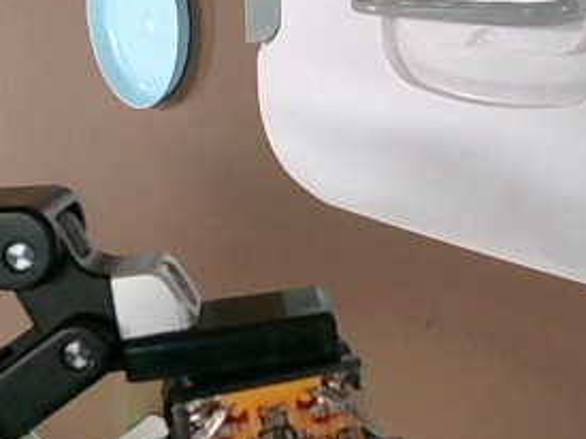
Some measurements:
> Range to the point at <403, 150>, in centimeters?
approximately 40.6 cm
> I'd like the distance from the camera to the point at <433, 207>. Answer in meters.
approximately 0.399 m
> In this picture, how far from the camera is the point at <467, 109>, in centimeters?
approximately 36.9 cm
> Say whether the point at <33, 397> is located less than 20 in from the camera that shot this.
yep
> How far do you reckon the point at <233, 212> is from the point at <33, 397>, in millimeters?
approximately 651 mm
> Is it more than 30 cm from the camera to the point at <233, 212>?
yep
